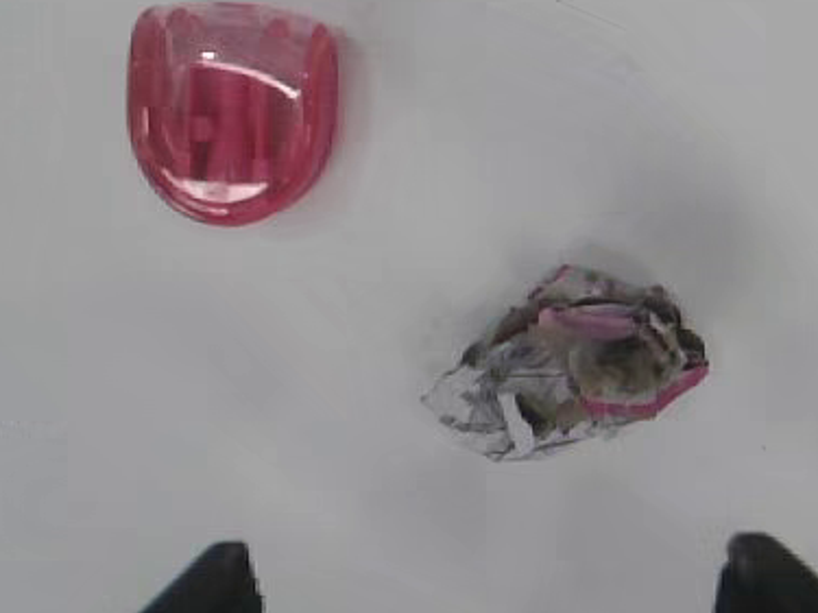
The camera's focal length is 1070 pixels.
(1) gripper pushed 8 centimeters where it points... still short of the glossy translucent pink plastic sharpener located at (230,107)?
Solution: Yes.
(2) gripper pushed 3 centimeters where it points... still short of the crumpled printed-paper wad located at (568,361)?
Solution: Yes.
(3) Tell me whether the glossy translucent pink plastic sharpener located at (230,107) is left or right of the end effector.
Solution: Left.
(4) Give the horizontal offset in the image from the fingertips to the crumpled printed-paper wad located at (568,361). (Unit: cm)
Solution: 1.8 centimeters to the right.
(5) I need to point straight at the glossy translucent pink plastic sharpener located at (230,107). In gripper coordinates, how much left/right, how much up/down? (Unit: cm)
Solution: 4.4 centimeters to the left, then 3.1 centimeters up.
